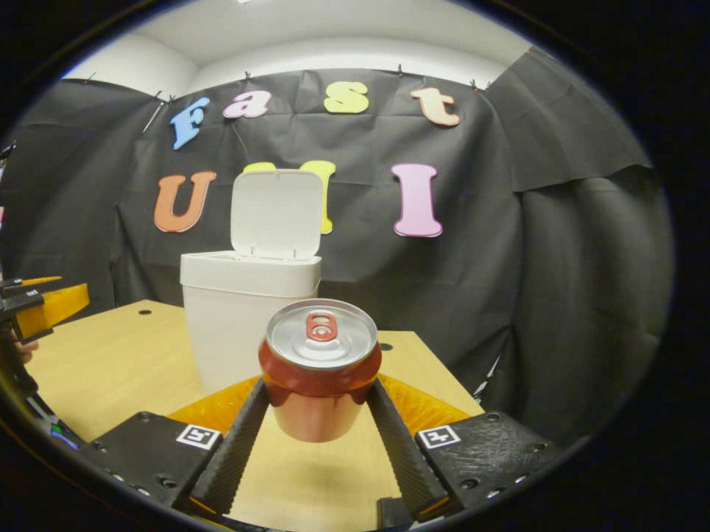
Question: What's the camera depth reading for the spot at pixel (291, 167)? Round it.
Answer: 78cm, roughly.

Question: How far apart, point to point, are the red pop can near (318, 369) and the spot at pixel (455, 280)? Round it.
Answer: My estimate is 80cm.

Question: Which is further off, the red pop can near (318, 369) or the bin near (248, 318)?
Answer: The bin, I'd say.

